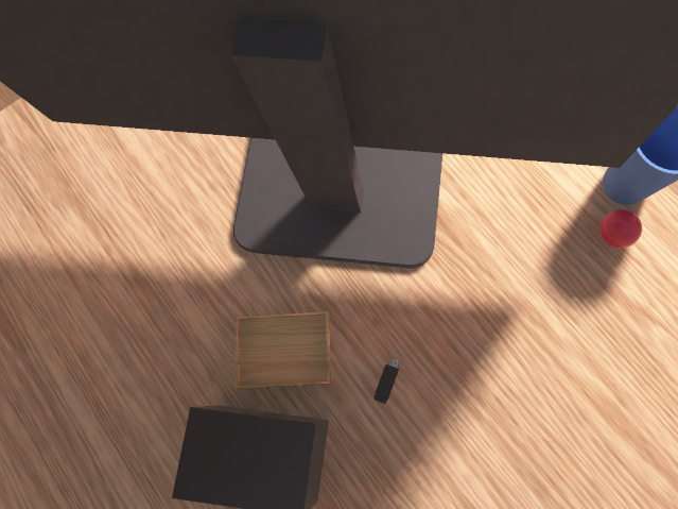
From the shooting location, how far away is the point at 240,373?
553mm

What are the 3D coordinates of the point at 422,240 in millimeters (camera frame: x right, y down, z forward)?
(89, -15, 557)

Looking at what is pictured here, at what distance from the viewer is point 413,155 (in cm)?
58.3

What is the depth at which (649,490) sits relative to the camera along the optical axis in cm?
47.8

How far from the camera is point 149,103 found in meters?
0.458

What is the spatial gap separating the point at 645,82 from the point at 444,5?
145 millimetres

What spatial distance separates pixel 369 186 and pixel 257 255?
144 mm

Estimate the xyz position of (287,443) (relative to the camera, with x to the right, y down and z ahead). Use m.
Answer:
(-0.044, 0.163, 0.461)

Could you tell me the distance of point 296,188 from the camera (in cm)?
59.0

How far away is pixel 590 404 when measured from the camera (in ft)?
1.652

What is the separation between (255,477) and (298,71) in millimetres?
331

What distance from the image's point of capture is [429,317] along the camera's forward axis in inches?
21.48

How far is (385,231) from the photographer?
0.565 metres

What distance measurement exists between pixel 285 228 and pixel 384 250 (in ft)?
0.361

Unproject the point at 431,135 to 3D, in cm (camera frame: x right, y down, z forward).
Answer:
(7.7, -9.9, 43.7)

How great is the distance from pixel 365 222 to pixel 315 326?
0.122m

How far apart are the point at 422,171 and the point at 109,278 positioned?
0.363m

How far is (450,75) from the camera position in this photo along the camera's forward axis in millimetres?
353
